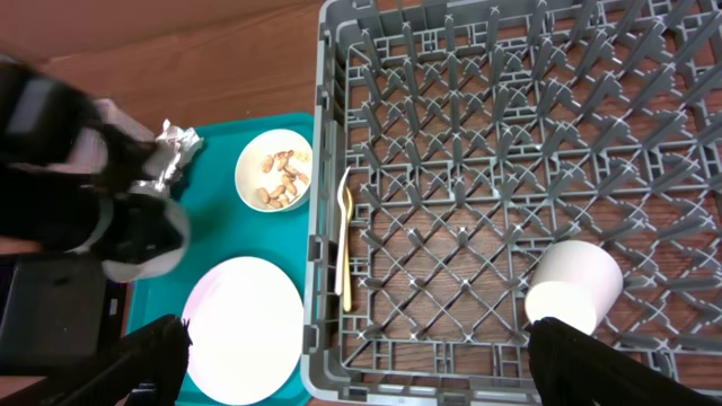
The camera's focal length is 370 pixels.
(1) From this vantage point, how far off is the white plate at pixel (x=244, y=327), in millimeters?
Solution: 496
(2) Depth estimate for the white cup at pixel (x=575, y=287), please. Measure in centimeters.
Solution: 30.5
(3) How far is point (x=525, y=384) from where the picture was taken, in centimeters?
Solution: 38.4
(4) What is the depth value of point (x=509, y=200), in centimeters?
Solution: 43.9
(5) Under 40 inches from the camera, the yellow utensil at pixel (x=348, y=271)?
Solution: yep
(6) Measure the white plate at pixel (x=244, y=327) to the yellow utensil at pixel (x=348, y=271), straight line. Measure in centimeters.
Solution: 17.1
